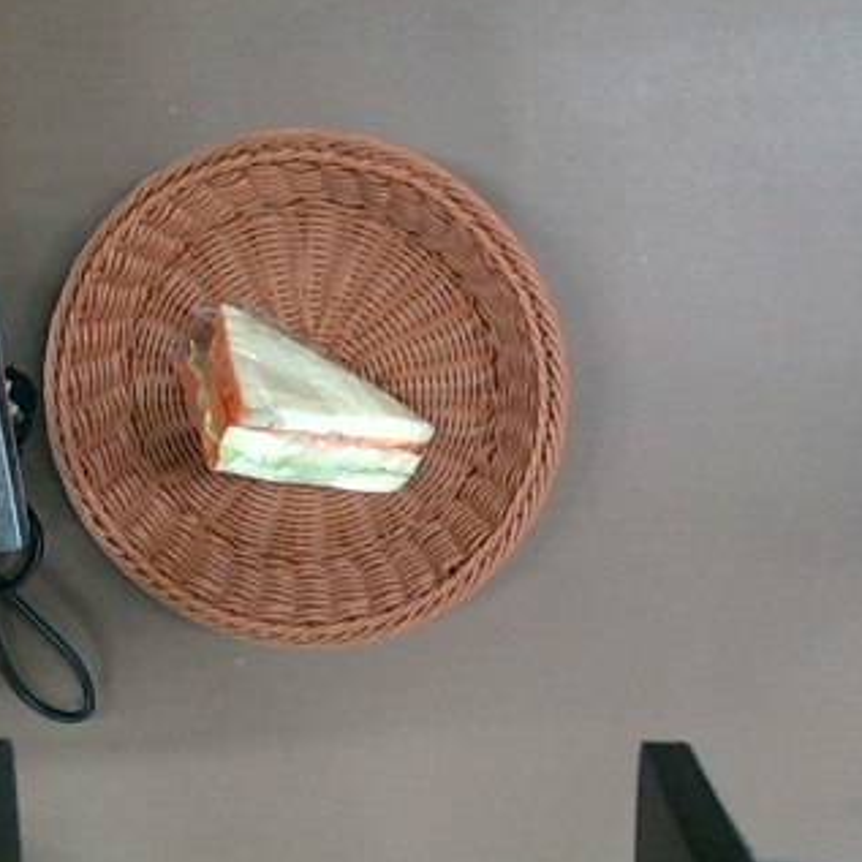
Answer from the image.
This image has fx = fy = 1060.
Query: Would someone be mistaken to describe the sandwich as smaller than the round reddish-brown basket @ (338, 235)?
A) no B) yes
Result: A) no
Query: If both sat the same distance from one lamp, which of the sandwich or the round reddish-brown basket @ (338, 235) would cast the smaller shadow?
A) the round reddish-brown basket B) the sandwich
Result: B) the sandwich
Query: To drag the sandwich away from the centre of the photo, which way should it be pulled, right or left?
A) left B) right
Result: A) left
